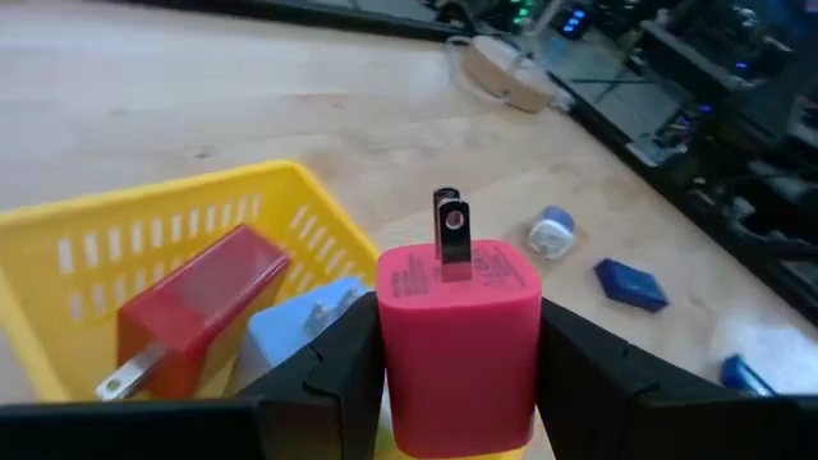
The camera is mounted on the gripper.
### Figure out the length of the blue chunk at (632, 288).
About 6.4 centimetres.

